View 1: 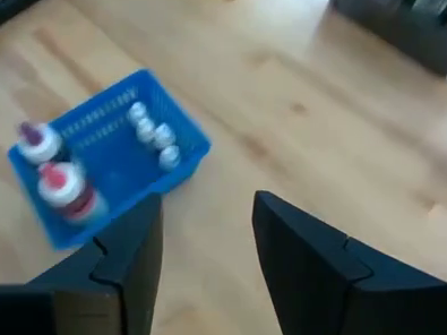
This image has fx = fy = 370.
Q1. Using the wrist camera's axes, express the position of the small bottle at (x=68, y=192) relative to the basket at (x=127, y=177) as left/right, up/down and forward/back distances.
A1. 2.8 centimeters to the left, 0.3 centimeters down, 10.3 centimeters back

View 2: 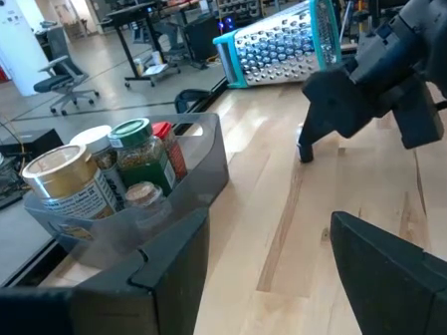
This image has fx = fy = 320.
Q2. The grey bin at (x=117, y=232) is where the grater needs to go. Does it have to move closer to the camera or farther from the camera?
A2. Closer

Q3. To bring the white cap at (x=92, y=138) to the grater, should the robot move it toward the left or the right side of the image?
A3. Right

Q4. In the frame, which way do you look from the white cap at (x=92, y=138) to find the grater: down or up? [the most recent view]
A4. Up

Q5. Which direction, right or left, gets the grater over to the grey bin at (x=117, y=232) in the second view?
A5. Left

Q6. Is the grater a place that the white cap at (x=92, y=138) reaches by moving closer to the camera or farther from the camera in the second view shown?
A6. Farther

